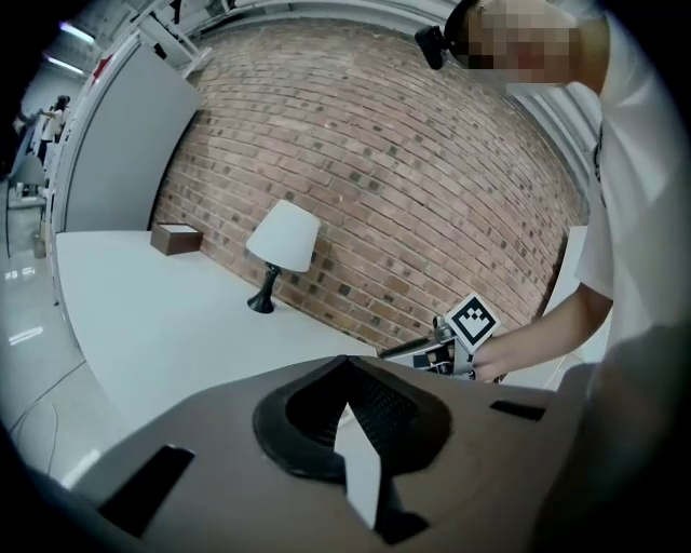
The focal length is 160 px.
1. How far off is pixel (483, 180) from pixel (378, 230) (mm)?
Approx. 557 millimeters
2. Give me the depth of pixel (483, 180). (in mm)
Approx. 539 millimeters
3. Tell me the distance from the camera to pixel (360, 277). (in mm)
Approx. 631 millimeters
4. Roughly how far is pixel (324, 265) from pixel (460, 243) in the actual scene (mm)?
Approx. 571 millimeters
5. Work out how far pixel (444, 191) is from the camera's viewpoint. (in mm)
Approx. 560 millimeters
6. I want to know how far pixel (247, 291) is from pixel (360, 277). (in mm)
Approx. 448 millimeters
